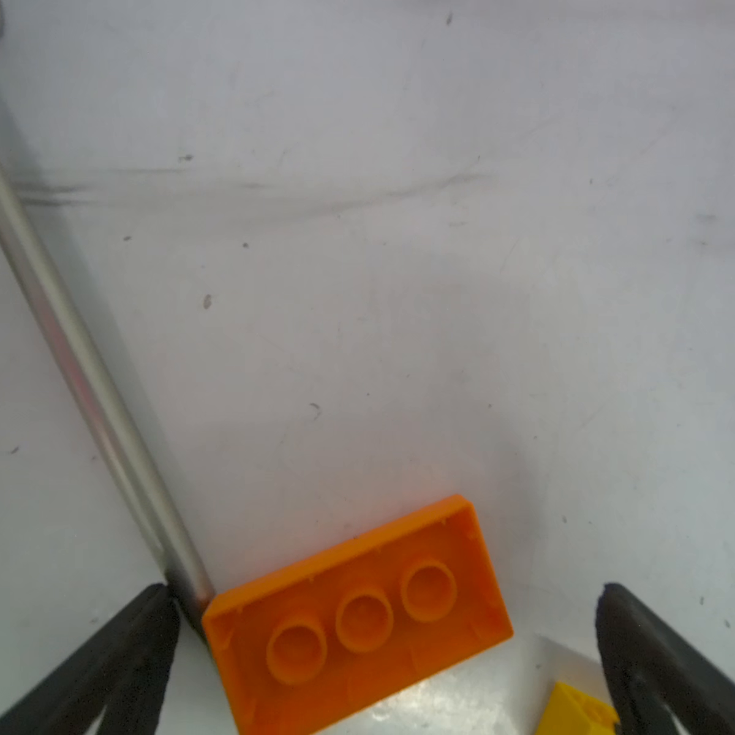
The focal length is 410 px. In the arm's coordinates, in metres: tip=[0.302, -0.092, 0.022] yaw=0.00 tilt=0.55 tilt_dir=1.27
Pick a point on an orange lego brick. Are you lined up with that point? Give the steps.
Orange lego brick: at (356, 620)
Where the gripper would land: (384, 602)
Offset right in the image ≈ -0.007 m
Offset up in the image ≈ -0.002 m
Image right, in the arm's axes = (cos(yaw), sin(yaw)) = (cos(0.00), sin(0.00)) = (1.000, 0.000)
Image up, in the arm's axes = (-sin(yaw), cos(yaw)) = (0.000, 1.000)
Move = offset right × image right + offset up × image up = -0.007 × (1.000, 0.000) + (-0.002) × (0.000, 1.000) = (-0.007, -0.002) m
Goal = tip + move = (0.302, -0.092) + (-0.007, -0.002) = (0.295, -0.094) m
Length of the move = √((-0.007)² + (-0.002)²) = 0.007 m
Lined up (within 0.02 m)? 0.007 < 0.02, so yes
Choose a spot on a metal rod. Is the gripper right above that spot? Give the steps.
Metal rod: at (41, 286)
Where the gripper would land: (384, 602)
Offset right in the image ≈ -0.079 m
Offset up in the image ≈ 0.069 m
Image right, in the arm's axes = (cos(yaw), sin(yaw)) = (cos(0.00), sin(0.00)) = (1.000, 0.000)
Image up, in the arm's axes = (-sin(yaw), cos(yaw)) = (0.000, 1.000)
Move = offset right × image right + offset up × image up = -0.079 × (1.000, 0.000) + 0.069 × (0.000, 1.000) = (-0.079, 0.069) m
Goal = tip + move = (0.302, -0.092) + (-0.079, 0.069) = (0.223, -0.023) m
Length of the move = √((-0.079)² + 0.069²) = 0.105 m
Lined up (within 0.02 m)? 0.105 ≥ 0.02, so no
